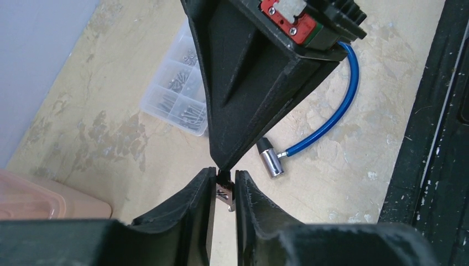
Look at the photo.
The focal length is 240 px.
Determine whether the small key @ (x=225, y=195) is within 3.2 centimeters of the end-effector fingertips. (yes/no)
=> Yes.
